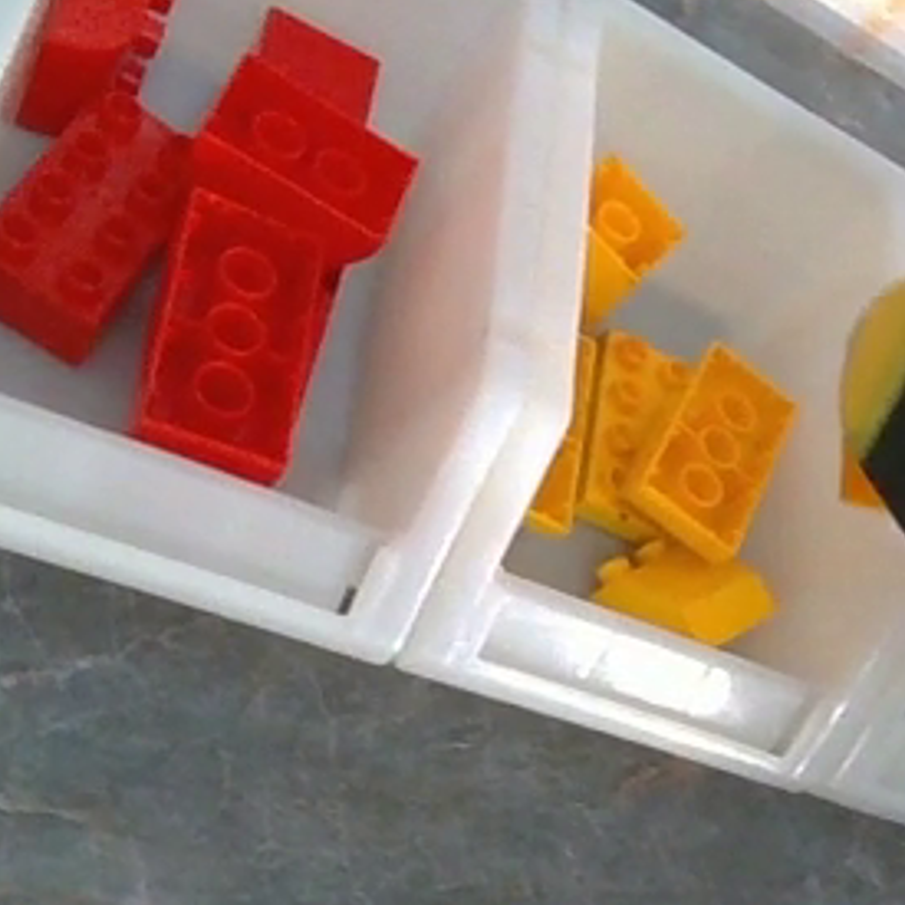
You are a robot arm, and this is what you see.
To get the red lego @ x=54, y=264 sliding toward the yellow lego @ x=699, y=478, which side of it do I hit, left or right, camera view?
=> left
Should I advise someone starting from the orange-yellow brick @ x=640, y=380 to search to the right in the image for the red lego @ x=54, y=264?
=> no
Which vertical rule-of-thirds line is the yellow lego @ x=699, y=478 nearer to: right or left?
=> right
